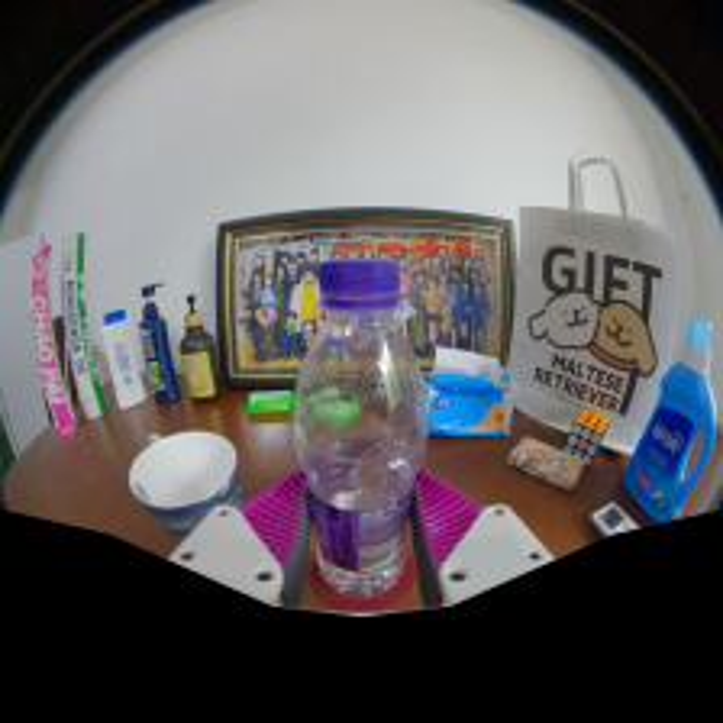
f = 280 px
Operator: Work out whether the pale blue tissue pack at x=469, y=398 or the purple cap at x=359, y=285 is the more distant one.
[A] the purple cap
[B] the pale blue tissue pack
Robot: B
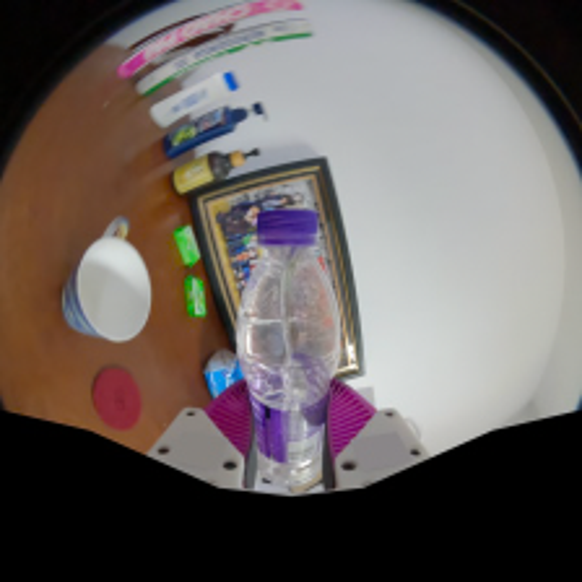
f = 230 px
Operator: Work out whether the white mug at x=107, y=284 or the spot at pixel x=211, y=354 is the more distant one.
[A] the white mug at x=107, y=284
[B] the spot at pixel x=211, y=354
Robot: B
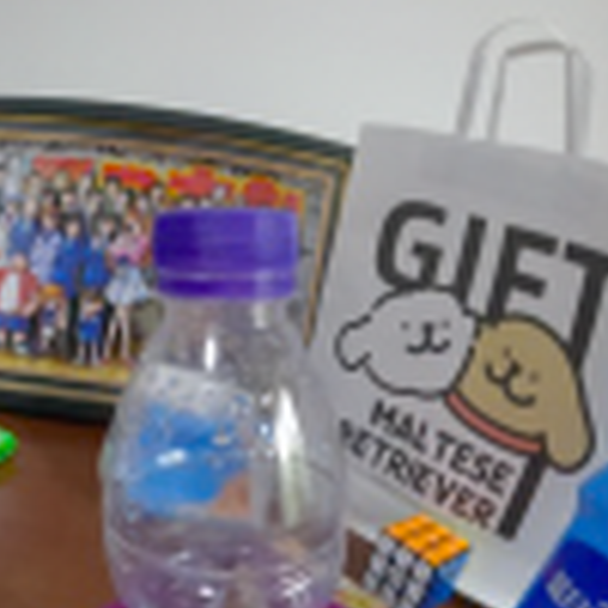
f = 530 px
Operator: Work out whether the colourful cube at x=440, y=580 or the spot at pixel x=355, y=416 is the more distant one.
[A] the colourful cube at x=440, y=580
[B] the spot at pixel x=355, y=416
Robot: B
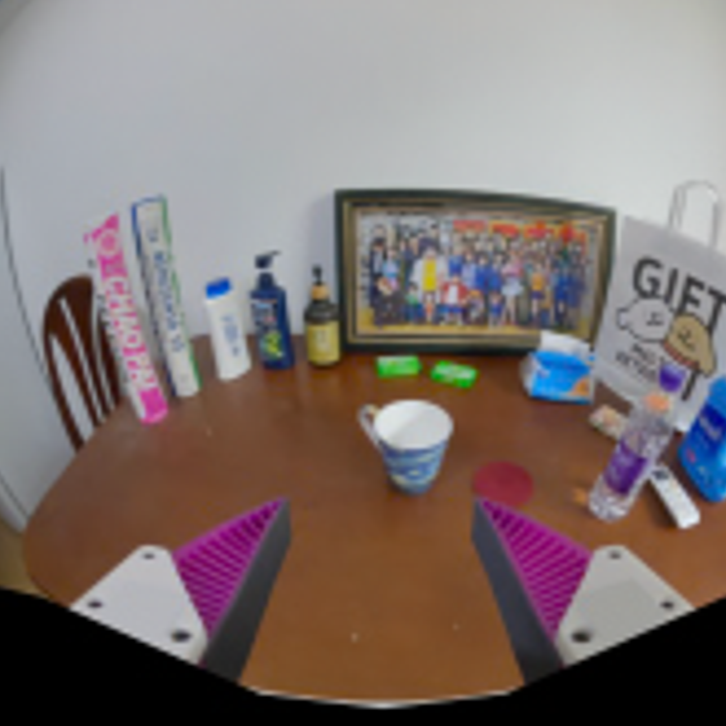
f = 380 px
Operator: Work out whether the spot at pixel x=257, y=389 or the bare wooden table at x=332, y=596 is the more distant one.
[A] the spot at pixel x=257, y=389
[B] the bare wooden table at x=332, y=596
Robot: A
